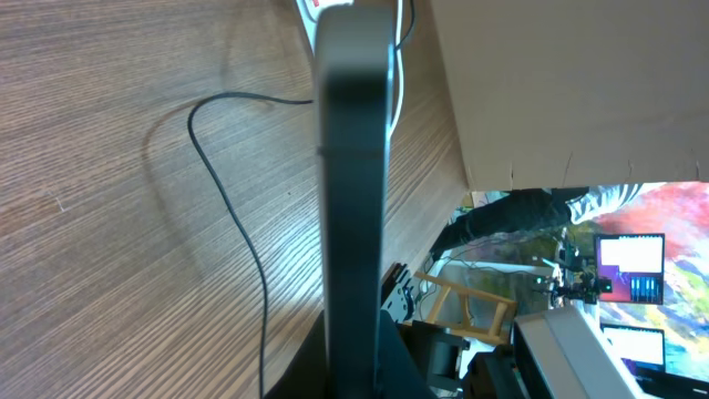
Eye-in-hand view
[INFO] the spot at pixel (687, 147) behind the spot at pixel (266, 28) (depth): 25 centimeters
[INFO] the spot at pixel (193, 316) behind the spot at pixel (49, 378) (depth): 9 centimeters
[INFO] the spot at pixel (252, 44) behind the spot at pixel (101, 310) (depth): 12 centimeters
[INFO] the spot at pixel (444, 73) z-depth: 82 centimeters
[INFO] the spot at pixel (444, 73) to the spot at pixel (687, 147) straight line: 49 centimeters
